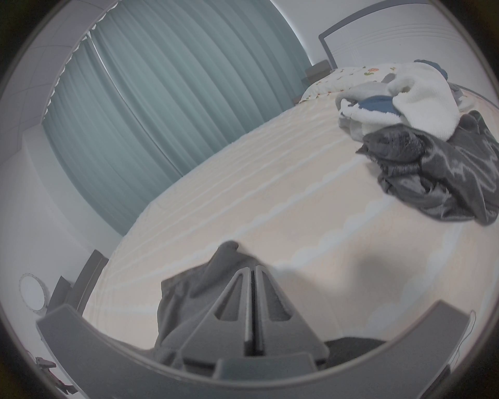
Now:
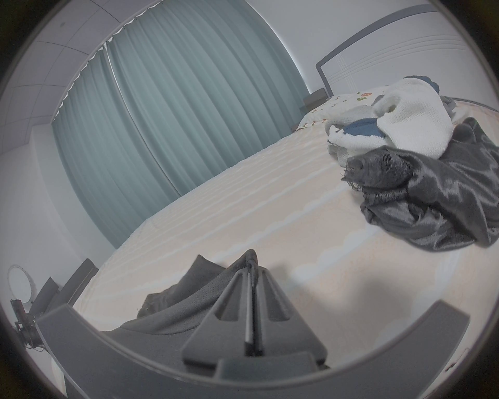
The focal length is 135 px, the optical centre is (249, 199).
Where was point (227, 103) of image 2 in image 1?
[224, 76]
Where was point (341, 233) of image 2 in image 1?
[362, 202]
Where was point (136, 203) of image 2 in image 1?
[138, 188]
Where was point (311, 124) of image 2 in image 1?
[315, 97]
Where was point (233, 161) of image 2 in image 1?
[234, 136]
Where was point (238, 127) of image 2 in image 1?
[238, 101]
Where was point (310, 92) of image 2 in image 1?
[312, 63]
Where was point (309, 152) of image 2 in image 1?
[318, 125]
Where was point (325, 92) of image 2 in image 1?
[328, 64]
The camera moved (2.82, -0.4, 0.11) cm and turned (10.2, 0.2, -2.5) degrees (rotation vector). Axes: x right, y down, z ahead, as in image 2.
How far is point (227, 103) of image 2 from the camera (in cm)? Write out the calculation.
Match in image 1: (224, 76)
Lens distortion: too large to triangulate
Depth by eye: about 106.1 cm
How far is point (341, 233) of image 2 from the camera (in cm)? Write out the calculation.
Match in image 1: (362, 202)
Lens distortion: too large to triangulate
Depth by eye: about 11.3 cm
